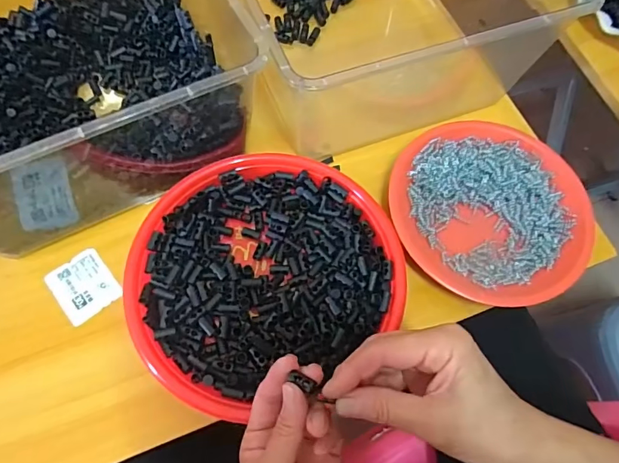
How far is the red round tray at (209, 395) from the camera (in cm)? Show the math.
Endpoints: (134, 348), (374, 198)
Physical span ≈ 26.1 cm
Span in the image = sqrt((374 - 134)^2 + (348 - 198)^2) = 283 px
Focal length ≈ 440 px
Distance = focal length * physical span / span in the image = 440 * 26.1 / 283 = 40.6 cm
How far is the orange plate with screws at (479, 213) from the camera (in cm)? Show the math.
Endpoints: (390, 213), (593, 213)
Physical span ≈ 20.0 cm
Span in the image = 593 - 390 = 203 px
Distance = focal length * physical span / span in the image = 440 * 20.0 / 203 = 43.3 cm
